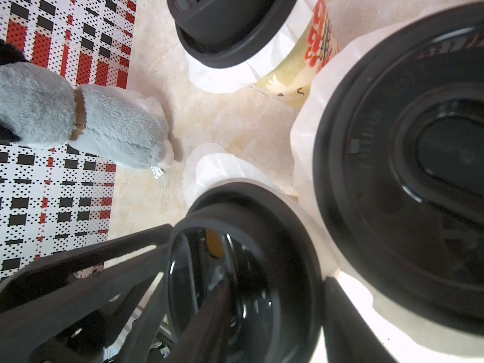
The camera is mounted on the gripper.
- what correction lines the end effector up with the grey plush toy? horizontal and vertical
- left by 0.320 m and up by 0.033 m
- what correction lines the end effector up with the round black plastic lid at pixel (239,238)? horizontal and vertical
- left by 0.014 m and up by 0.030 m
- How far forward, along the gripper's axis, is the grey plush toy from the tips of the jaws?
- 0.219 m
